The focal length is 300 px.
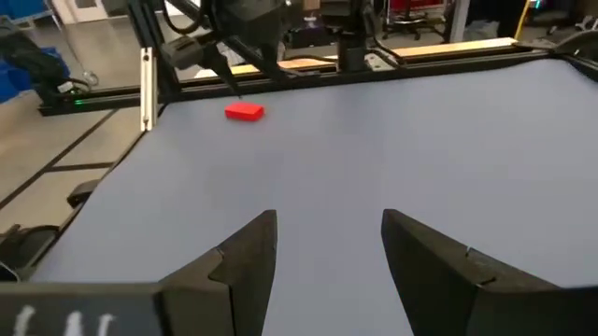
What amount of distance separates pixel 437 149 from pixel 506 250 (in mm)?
150

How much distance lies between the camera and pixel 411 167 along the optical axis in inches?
13.73

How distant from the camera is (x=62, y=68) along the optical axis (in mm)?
578

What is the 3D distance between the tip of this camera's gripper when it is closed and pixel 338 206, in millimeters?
207

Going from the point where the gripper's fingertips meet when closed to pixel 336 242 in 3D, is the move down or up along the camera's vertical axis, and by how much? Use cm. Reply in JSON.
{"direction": "down", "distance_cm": 4.9}

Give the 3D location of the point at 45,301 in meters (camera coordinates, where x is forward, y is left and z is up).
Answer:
(0.035, 0.030, -0.015)

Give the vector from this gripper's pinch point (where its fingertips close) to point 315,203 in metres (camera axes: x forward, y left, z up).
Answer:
(0.210, -0.005, -0.018)

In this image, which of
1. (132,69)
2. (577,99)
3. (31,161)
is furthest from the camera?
(132,69)

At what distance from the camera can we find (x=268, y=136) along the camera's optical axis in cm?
43.7

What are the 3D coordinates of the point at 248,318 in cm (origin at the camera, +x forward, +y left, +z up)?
(6.9, 1.2, -3.4)

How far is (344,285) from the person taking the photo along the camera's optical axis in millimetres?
244

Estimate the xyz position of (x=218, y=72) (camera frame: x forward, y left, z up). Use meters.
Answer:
(0.372, 0.102, 0.120)

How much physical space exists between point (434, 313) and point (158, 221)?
0.312 meters

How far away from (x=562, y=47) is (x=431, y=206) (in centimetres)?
45.6

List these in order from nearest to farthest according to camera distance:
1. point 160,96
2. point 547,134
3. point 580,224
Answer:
1. point 580,224
2. point 547,134
3. point 160,96

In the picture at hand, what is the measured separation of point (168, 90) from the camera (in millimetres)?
570

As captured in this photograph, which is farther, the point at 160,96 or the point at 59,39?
the point at 59,39

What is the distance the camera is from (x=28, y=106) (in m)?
3.085

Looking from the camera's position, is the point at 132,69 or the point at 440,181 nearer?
the point at 440,181

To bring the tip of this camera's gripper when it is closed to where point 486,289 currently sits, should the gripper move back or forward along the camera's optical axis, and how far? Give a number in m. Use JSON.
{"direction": "back", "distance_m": 0.054}

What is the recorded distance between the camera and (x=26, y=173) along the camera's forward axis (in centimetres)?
205.7

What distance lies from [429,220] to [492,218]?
0.058 meters

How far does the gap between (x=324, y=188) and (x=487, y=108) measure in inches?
11.04

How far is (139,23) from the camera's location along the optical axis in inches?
19.60

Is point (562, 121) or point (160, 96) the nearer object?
point (562, 121)

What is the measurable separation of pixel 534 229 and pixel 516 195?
0.043 metres

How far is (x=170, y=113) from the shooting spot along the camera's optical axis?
1.771ft
